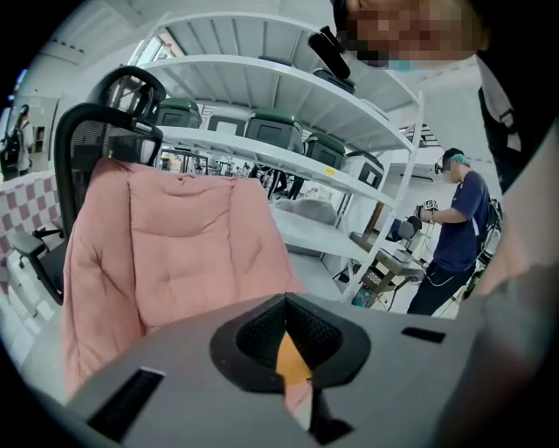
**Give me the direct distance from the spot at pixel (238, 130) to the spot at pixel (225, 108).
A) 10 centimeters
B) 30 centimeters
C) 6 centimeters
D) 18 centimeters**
D) 18 centimeters

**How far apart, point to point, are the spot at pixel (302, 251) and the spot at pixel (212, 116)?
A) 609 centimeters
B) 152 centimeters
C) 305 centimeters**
B) 152 centimeters

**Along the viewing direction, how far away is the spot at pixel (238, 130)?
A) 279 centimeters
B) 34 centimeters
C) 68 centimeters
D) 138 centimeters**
C) 68 centimeters

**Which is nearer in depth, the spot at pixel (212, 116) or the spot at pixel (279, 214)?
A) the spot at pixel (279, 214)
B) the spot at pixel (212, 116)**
B) the spot at pixel (212, 116)

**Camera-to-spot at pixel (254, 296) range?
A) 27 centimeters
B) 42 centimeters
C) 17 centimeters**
B) 42 centimeters

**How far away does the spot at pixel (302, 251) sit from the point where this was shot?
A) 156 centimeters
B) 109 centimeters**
A) 156 centimeters

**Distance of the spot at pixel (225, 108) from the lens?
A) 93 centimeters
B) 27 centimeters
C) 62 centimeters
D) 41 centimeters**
C) 62 centimeters

